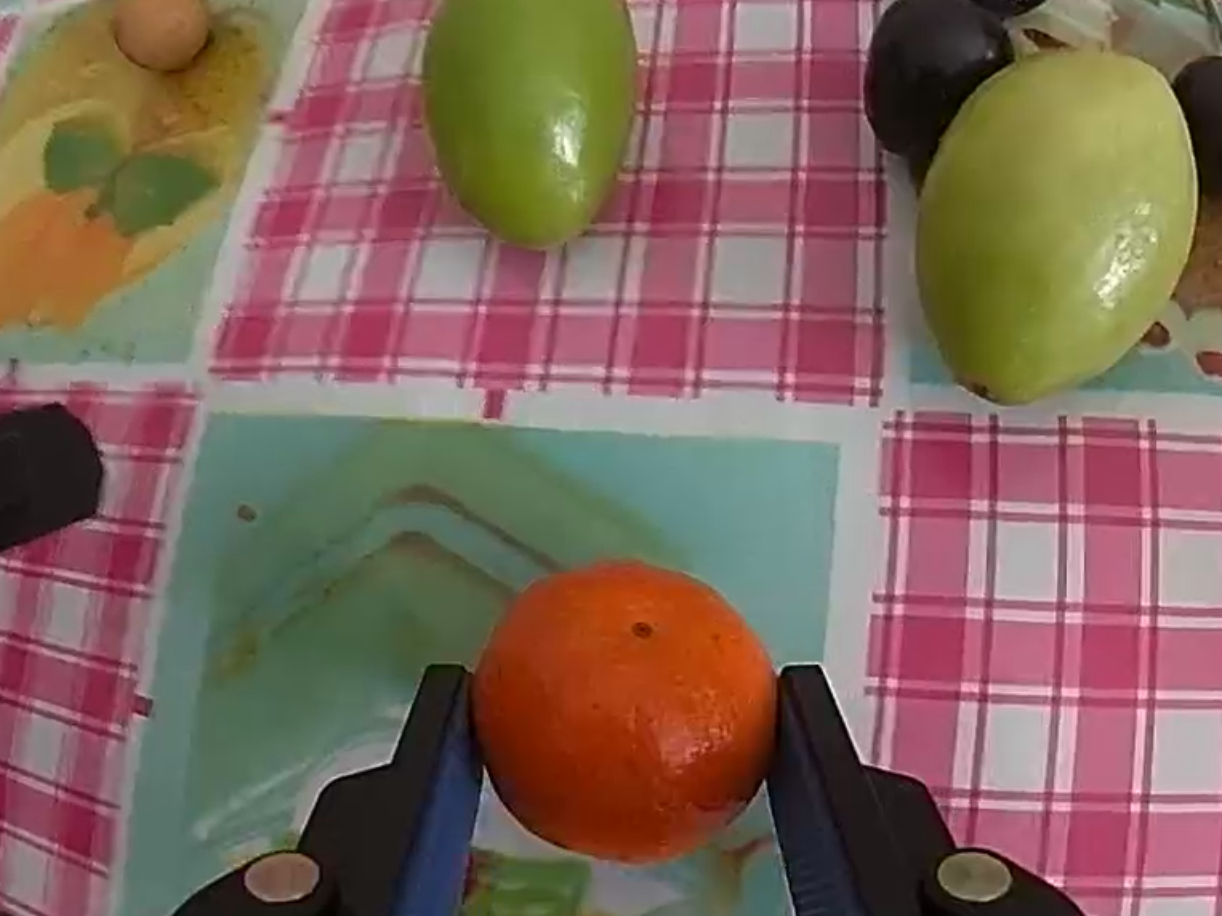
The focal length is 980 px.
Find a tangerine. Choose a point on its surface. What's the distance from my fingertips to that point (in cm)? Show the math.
Where the fingertips would meet: at (622, 713), depth ≈ 12.9 cm
Tangerine: at (622, 689), depth ≈ 10.6 cm
Ahead = object depth - fingertip depth = 10.6 - 12.9 = -2.3 cm
Right of the fingertips ≈ 0.0 cm
Down from the fingertips ≈ -0.9 cm
Distance = √(ahead² + right² + down²) = √((-2.3)² + 0.0² + (-0.9)²) = 2.5 cm
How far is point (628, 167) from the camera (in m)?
0.169
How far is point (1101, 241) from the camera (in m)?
0.111
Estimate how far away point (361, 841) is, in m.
0.082
